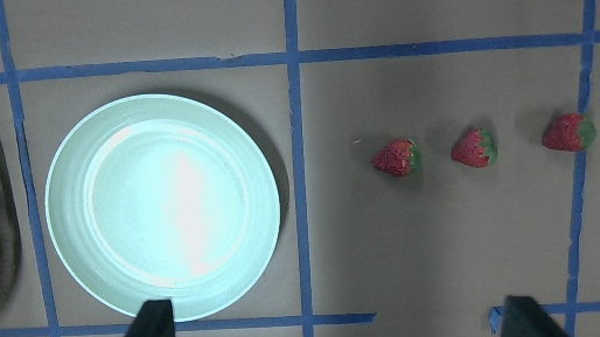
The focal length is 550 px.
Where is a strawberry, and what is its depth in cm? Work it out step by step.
Pixel: (572, 132)
Edge pixels: (569, 114), (569, 151)
Apparent size = 151 - 114 = 37 px
Real size ≈ 2.9 cm
Distance from the camera = focal length · real size / apparent size = 550 · 2.9 / 37 = 43.1 cm
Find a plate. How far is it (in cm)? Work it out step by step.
Pixel: (162, 205)
Edge pixels: (46, 207), (279, 207)
Apparent size = 279 - 46 = 233 px
Real size ≈ 19.7 cm
Distance from the camera = focal length · real size / apparent size = 550 · 19.7 / 233 = 46.5 cm
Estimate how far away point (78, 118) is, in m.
0.462
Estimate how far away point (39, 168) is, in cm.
47.3
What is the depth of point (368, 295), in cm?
49.3
